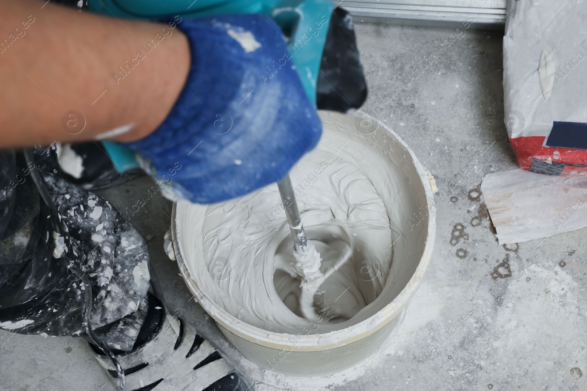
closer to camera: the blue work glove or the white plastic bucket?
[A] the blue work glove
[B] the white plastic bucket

[A]

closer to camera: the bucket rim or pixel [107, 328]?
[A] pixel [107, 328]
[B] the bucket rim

[B]

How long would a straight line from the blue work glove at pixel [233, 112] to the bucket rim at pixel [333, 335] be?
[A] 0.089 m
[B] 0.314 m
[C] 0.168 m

[B]

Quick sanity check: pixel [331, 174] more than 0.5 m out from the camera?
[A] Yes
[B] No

[A]

